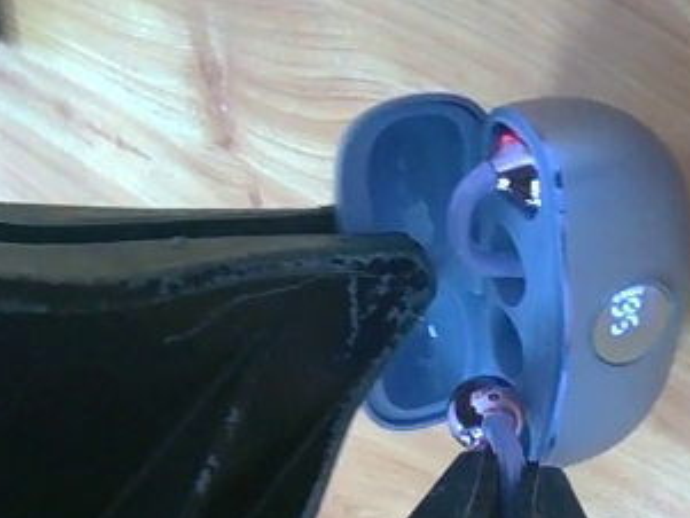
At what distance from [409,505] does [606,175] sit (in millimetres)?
157

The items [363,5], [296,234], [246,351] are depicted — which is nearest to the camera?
[246,351]

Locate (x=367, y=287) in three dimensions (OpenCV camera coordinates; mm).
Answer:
(4, 4, 152)

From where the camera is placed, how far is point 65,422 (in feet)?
0.371

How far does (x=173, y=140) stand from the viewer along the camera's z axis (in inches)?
12.28

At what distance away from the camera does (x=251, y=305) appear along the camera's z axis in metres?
0.134

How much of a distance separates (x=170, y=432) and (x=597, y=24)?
101mm

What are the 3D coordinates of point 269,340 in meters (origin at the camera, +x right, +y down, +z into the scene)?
(-0.009, 0.011, 0.138)

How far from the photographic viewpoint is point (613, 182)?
0.141 m

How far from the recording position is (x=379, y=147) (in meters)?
0.156

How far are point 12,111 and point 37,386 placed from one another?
31.8 centimetres

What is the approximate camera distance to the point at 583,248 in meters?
0.140

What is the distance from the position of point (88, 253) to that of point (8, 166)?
0.332 meters

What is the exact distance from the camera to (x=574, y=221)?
5.46 inches

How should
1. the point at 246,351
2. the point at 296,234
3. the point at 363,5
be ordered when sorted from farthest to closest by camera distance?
1. the point at 363,5
2. the point at 296,234
3. the point at 246,351

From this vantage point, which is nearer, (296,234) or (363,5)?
(296,234)

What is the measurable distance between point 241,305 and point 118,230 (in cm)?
2.0

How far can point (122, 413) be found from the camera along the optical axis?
0.120m

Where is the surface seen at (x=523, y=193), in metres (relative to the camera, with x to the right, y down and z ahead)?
(0.026, -0.010, 0.143)

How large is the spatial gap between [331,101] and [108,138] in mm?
128

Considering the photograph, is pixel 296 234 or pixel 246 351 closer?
pixel 246 351

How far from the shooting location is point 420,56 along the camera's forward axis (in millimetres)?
212
